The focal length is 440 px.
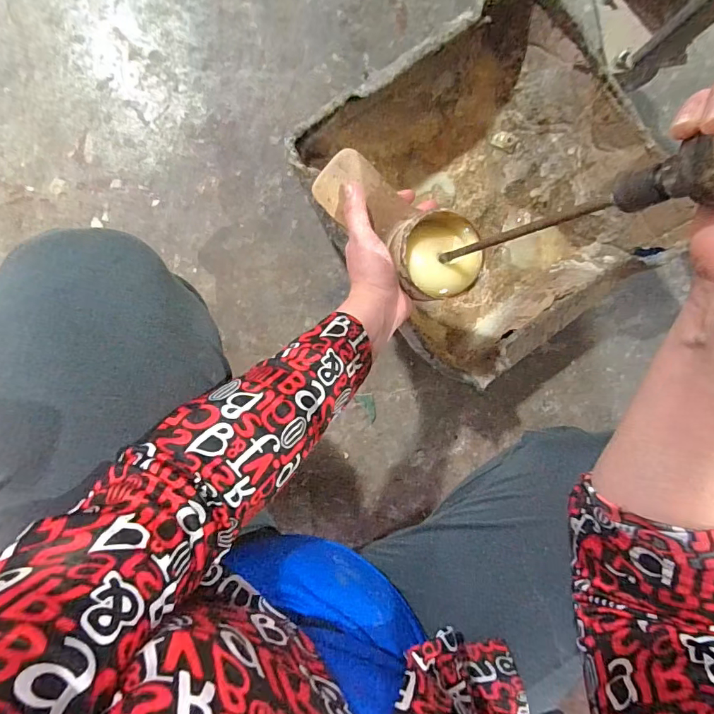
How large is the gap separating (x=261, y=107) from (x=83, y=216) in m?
0.279

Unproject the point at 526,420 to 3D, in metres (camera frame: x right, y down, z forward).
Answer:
(0.250, 0.093, 0.646)

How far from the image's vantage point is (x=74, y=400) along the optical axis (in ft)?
0.878

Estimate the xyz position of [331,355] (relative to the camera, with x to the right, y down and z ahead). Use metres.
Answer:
(-0.020, -0.001, 0.343)

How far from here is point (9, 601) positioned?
165 millimetres

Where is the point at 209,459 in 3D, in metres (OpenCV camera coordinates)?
(-0.090, 0.063, 0.274)

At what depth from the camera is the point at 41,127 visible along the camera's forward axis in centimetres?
58.8

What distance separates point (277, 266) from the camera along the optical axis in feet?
2.022

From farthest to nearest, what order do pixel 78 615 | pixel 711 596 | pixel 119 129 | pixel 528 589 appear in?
pixel 119 129, pixel 528 589, pixel 711 596, pixel 78 615

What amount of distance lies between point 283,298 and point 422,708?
495mm

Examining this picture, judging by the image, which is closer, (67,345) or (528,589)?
(67,345)

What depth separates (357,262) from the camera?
1.277 feet

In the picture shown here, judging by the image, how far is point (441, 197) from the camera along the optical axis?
615 mm

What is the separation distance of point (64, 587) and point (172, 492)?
74mm

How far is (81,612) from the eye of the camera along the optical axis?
0.173 meters

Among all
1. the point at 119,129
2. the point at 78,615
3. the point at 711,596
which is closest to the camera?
the point at 78,615

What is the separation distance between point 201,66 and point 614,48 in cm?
51.5

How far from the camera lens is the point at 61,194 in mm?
591

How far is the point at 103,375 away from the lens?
0.892 ft

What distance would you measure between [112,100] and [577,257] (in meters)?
0.665

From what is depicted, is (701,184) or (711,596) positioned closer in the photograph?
(701,184)

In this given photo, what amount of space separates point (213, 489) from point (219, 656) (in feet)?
0.334

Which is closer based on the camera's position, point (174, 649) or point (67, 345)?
point (174, 649)
